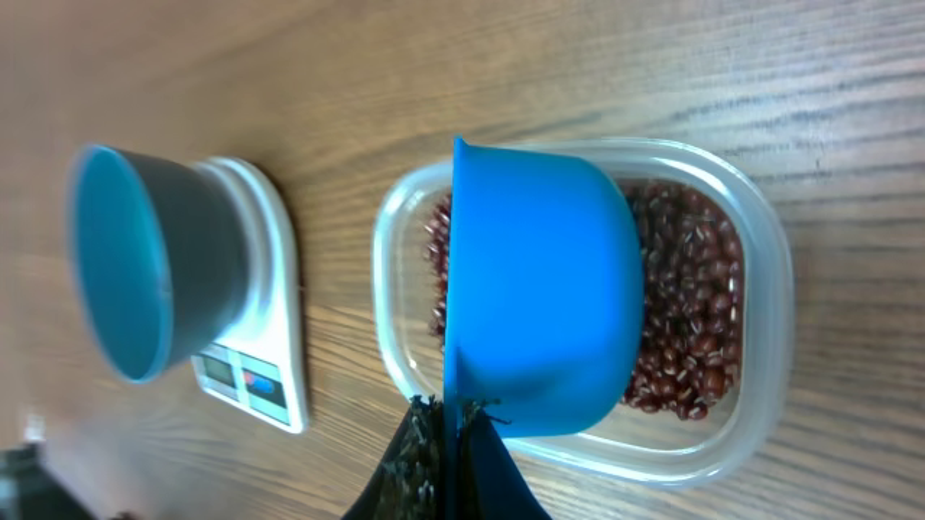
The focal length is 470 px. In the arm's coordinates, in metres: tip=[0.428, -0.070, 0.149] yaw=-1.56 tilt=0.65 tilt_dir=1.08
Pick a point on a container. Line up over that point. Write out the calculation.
Container: pixel (654, 449)
Going straight down, the gripper lands at: (497, 401)
Error right in the image: about 0.021 m
Error up in the image: about -0.044 m
Image right, in the arm's axes = (cos(yaw), sin(yaw)) = (cos(-1.56), sin(-1.56)) = (0.011, -1.000)
Image up, in the arm's axes = (-sin(yaw), cos(yaw)) = (1.000, 0.011)
Move = error right * image right + error up * image up = 0.021 * (0.011, -1.000) + (-0.044) * (1.000, 0.011) = (-0.044, -0.021) m
Goal = tip + move = (0.428, -0.070) + (-0.044, -0.021) = (0.384, -0.091) m
Distance to move = sqrt((-0.044)^2 + (-0.021)^2) = 0.049 m
Already lined up (within 0.02 m)? 0.049 >= 0.02, so no
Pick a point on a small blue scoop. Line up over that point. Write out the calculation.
Small blue scoop: pixel (544, 301)
Going straight down, the gripper lands at: (497, 401)
Error right in the image: about 0.007 m
Error up in the image: about 0.022 m
Image right, in the arm's axes = (cos(yaw), sin(yaw)) = (cos(-1.56), sin(-1.56)) = (0.011, -1.000)
Image up, in the arm's axes = (-sin(yaw), cos(yaw)) = (1.000, 0.011)
Move = error right * image right + error up * image up = 0.007 * (0.011, -1.000) + 0.022 * (1.000, 0.011) = (0.022, -0.007) m
Goal = tip + move = (0.428, -0.070) + (0.022, -0.007) = (0.450, -0.077) m
Distance to move = sqrt(0.022^2 + (-0.007)^2) = 0.023 m
Already lined up (within 0.02 m)? 0.023 >= 0.02, so no
